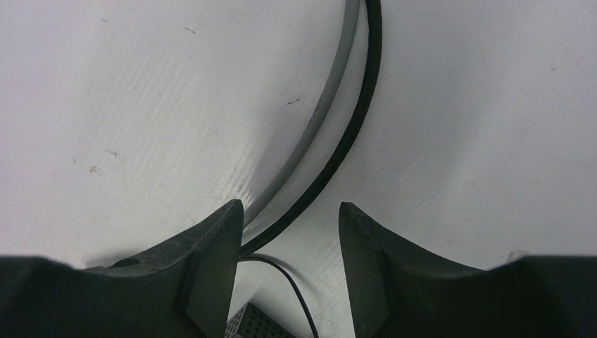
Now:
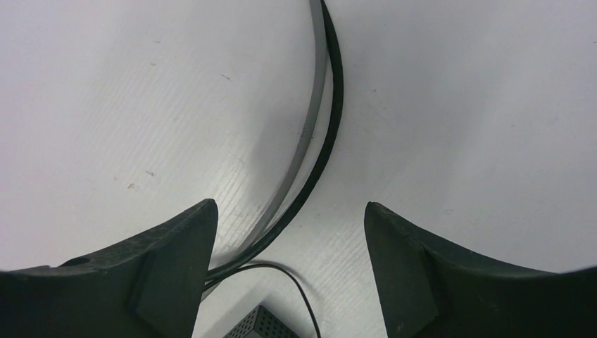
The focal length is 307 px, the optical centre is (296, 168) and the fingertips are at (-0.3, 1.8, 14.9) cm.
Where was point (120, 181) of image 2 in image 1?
[80, 164]
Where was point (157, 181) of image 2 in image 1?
[121, 162]
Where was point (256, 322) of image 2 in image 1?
[243, 323]
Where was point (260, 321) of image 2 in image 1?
[247, 322]
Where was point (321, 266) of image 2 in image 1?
[323, 261]
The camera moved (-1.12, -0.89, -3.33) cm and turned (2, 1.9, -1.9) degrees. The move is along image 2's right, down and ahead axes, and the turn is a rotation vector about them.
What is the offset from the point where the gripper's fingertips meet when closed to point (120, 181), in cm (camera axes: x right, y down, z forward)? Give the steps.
In image 1: (80, 164)
Lens distortion: small
With the camera's turn undone = (80, 164) rotated by (-2, -1.9, 1.9) degrees = (65, 167)
Parallax in x = 65 - 120 = -55 px
Pixels from centre = 65 - 296 = -231 px
Depth = (focal length · move right - pixels from centre · move ahead) / parallax = (307 · (-1.12) - (-231) · (-3.33)) / (-55) = (-343.84 - 769.23) / (-55) = -1113.07 / (-55) = 20.2 cm
Right of the camera = (x - centre x) · depth / focal length = (120 - 296) · 20.2 / 307 = -11.6 cm
Down from the camera = (y - centre y) · depth / focal length = (181 - 168) · 20.2 / 307 = 0.9 cm
From the fingertips = (right, down, depth) - fingertips = (-11.6, 0.9, 20.2) - (-0.3, 1.8, 14.9) = (-11.3, -0.9, 5.3) cm
Between the fingers? no
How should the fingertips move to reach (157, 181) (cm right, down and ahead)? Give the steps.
In image 1: (121, 162)
Lens distortion: small
With the camera's turn undone = (121, 162) rotated by (-2, -1.9, 1.9) degrees = (107, 167)
Parallax in x = 107 - 157 = -50 px
Pixels from centre = 107 - 296 = -189 px
Depth = (focal length · move right - pixels from centre · move ahead) / parallax = (307 · (-1.12) - (-189) · (-3.33)) / (-50) = (-343.84 - 629.37) / (-50) = -973.21 / (-50) = 19.5 cm
Right of the camera = (x - centre x) · depth / focal length = (157 - 296) · 19.5 / 307 = -8.8 cm
Down from the camera = (y - centre y) · depth / focal length = (181 - 168) · 19.5 / 307 = 0.8 cm
From the fingertips = (right, down, depth) - fingertips = (-8.8, 0.8, 19.5) - (-0.3, 1.8, 14.9) = (-8.5, -1.0, 4.6) cm
Between the fingers? no
